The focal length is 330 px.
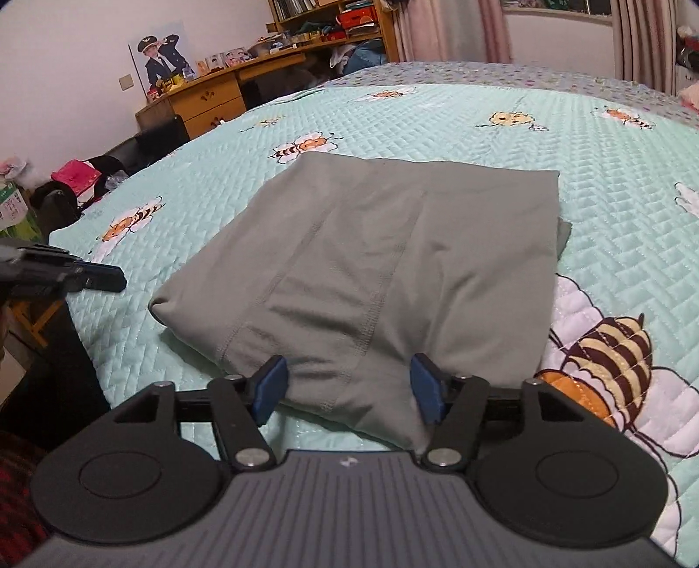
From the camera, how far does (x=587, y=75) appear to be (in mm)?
910

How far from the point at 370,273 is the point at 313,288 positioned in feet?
0.11

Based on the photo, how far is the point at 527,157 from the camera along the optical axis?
1.041 feet

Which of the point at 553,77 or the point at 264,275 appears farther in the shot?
the point at 553,77

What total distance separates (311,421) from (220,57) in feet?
8.39

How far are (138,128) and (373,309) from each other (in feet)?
7.13

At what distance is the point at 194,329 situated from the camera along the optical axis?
18.2cm

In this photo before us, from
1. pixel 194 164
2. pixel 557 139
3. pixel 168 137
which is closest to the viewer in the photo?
pixel 557 139

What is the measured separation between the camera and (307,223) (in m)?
0.24

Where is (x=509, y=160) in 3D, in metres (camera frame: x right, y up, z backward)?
(0.176, 0.139, -0.316)

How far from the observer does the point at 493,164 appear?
1.027 ft

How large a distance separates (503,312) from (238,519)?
0.15 metres

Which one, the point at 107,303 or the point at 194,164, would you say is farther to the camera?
the point at 194,164

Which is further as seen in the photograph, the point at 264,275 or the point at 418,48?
the point at 418,48

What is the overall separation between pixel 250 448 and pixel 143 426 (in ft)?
0.09

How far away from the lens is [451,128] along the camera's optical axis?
0.43 meters

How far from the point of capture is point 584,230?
0.670 feet

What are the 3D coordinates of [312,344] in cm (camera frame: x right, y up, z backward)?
(-1.9, -3.0, -15.9)

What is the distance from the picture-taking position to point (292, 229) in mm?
241

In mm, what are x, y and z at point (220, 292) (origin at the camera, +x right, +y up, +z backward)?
(-86, -5, -203)

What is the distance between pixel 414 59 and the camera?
77.86 inches

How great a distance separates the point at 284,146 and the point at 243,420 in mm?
523

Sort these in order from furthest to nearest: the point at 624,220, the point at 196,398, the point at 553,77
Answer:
the point at 553,77 > the point at 624,220 > the point at 196,398
